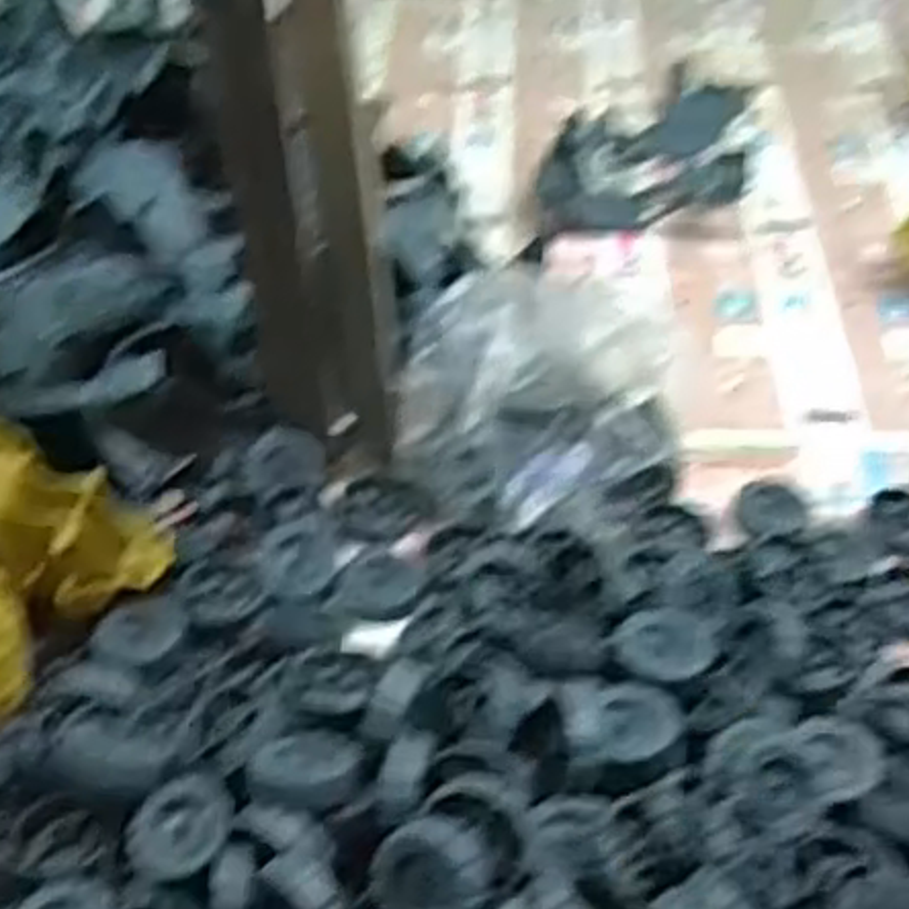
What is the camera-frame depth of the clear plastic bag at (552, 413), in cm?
65.5
